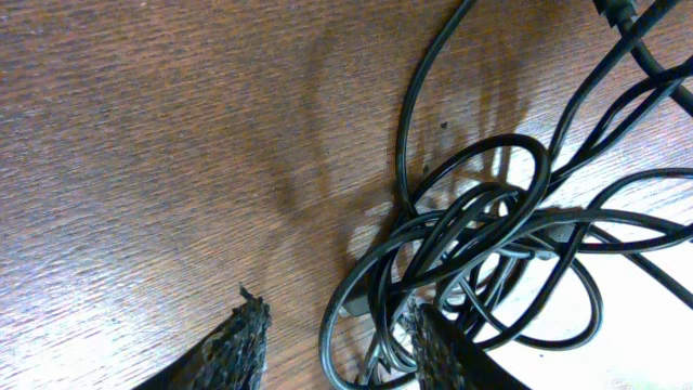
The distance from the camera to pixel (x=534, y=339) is 19 cm.
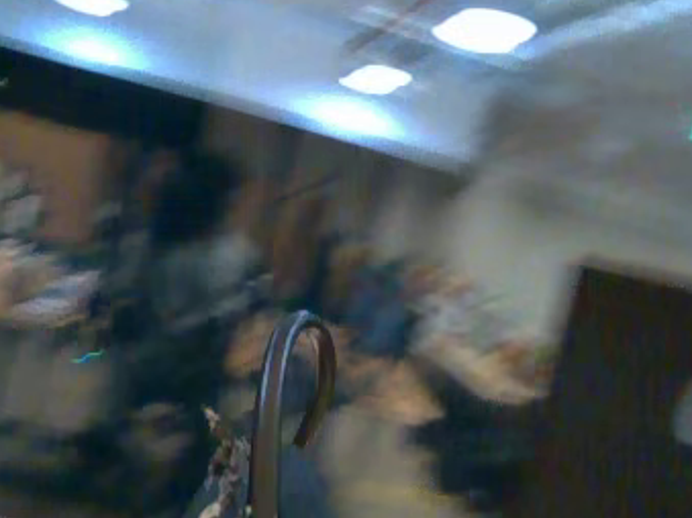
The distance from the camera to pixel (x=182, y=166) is 193 cm.
